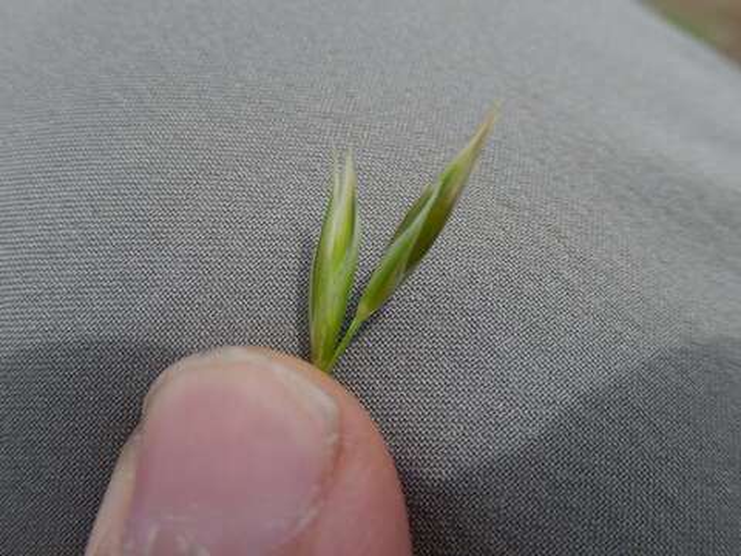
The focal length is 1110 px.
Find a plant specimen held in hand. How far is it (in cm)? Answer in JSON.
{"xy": [389, 263], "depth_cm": 6.8}
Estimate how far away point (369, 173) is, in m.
0.07
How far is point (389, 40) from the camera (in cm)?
8.1
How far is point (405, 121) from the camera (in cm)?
7.8
